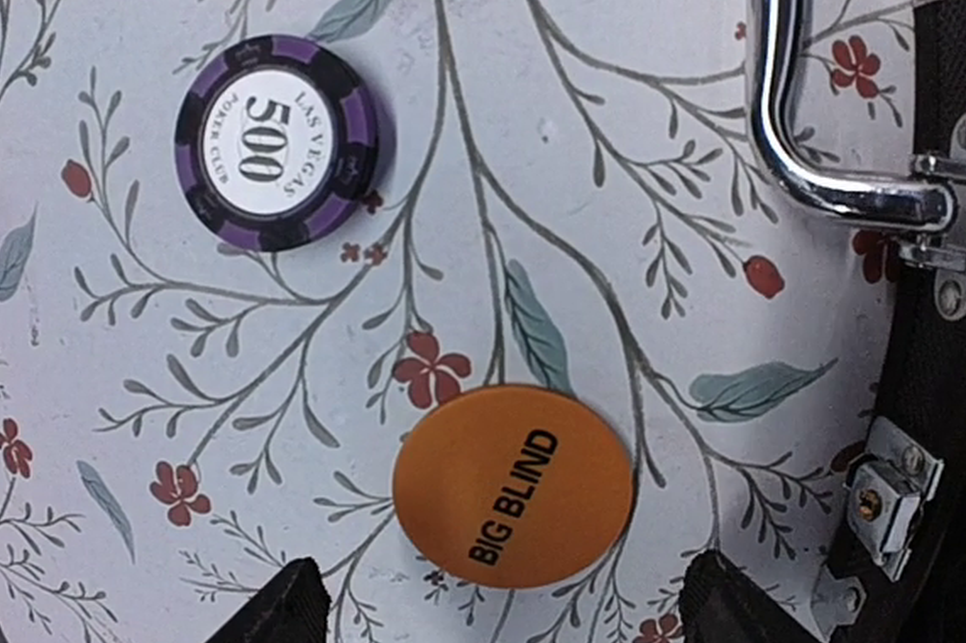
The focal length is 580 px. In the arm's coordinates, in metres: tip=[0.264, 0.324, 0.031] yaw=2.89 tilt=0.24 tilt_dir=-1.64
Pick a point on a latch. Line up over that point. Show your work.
Latch: at (880, 500)
Going straight down, the gripper lands at: (507, 527)
Offset right in the image: about 0.070 m
Offset up in the image: about 0.015 m
Image right, in the arm's axes = (cos(yaw), sin(yaw)) = (cos(2.89), sin(2.89)) = (-0.969, 0.249)
Image up, in the arm's axes = (-sin(yaw), cos(yaw)) = (-0.249, -0.969)
Move = offset right * image right + offset up * image up = 0.070 * (-0.969, 0.249) + 0.015 * (-0.249, -0.969) = (-0.072, 0.003) m
Target = tip + move = (0.264, 0.324) + (-0.072, 0.003) = (0.192, 0.327) m
Length of the move = sqrt((-0.072)^2 + 0.003^2) = 0.072 m
Lined up before the move (within 0.02 m)? 0.072 >= 0.02, so no
